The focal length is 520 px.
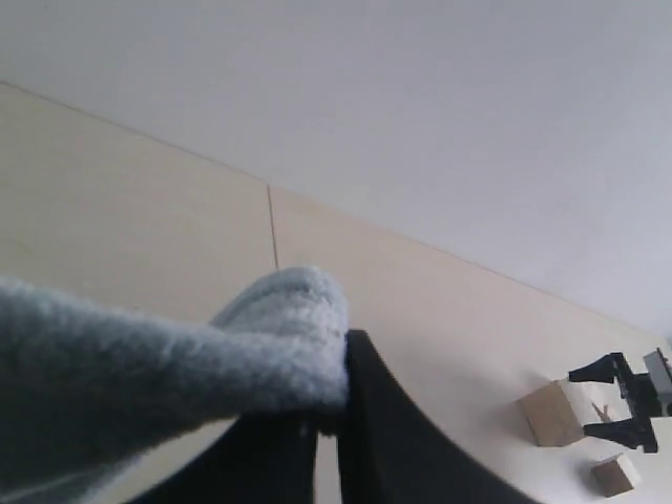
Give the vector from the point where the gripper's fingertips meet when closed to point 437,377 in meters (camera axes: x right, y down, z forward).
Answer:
(0.157, 0.191, 0.667)

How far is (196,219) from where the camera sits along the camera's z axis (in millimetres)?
687

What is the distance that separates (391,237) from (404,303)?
0.480 ft

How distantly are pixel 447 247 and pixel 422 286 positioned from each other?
0.149 m

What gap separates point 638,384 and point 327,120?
58.5cm

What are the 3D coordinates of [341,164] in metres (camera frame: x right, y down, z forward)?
(0.012, -0.105, 0.821)

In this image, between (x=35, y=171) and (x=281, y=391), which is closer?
(x=281, y=391)

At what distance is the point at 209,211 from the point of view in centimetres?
71.1

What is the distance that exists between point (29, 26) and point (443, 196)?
64.9 centimetres

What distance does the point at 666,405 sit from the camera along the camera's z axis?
0.709m

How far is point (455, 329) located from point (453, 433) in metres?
0.204

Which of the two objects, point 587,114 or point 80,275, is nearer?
point 80,275

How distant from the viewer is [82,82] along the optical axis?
0.656 m

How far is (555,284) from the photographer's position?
1.192 metres

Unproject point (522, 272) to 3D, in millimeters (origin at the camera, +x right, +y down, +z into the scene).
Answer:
(412, 93, 1139)

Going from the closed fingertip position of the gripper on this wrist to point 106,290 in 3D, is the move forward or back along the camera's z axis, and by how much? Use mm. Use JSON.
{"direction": "forward", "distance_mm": 428}

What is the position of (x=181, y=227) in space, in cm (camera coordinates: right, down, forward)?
(-19.6, -0.4, 66.3)

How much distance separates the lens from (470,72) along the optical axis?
719 mm

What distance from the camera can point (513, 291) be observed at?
3.667ft

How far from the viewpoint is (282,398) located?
0.281 feet

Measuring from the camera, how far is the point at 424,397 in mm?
743

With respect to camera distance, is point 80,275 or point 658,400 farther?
point 658,400

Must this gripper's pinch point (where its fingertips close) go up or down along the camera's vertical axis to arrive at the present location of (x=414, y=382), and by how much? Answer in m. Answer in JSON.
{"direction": "down", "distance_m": 0.188}

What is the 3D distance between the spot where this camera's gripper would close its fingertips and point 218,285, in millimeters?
542

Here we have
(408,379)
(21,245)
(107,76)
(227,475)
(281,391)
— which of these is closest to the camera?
(227,475)

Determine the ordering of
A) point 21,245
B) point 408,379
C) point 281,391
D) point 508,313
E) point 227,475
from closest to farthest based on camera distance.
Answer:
point 227,475, point 281,391, point 21,245, point 408,379, point 508,313

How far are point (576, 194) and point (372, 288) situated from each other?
1.426 ft
